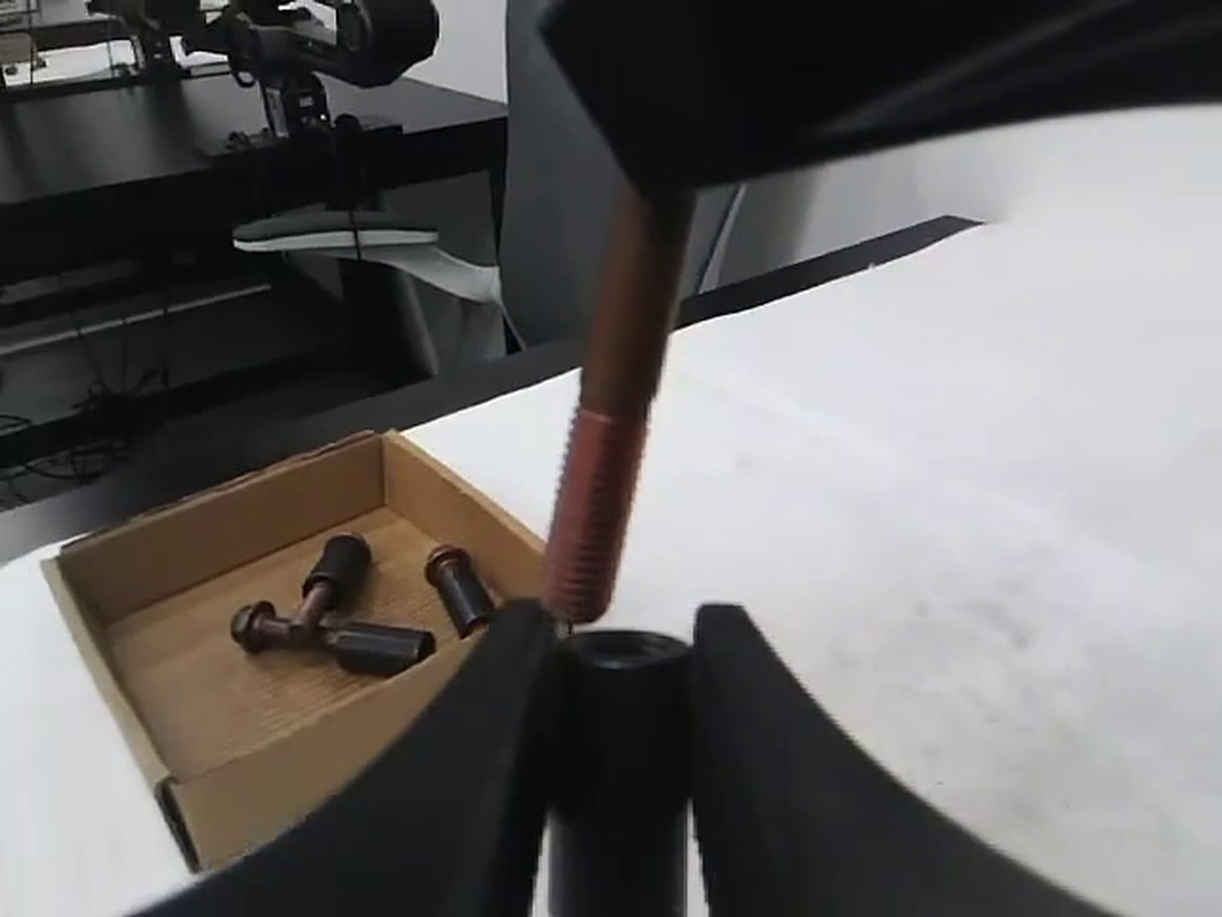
Length of the copper bolt at pixel (606, 409) (inches)? Just the number.
1.9
Can you measure the cardboard box at pixel (142, 547) to the black sleeve at pixel (615, 765) (inches)? Just the number.
14.2
Give me the range from the camera to the black sleeve at pixel (615, 765). (in inches) Just the number.
4.3
Tell me the distance from the camera to the copper bolt at pixel (606, 409). (in inches) Just the number.
4.1
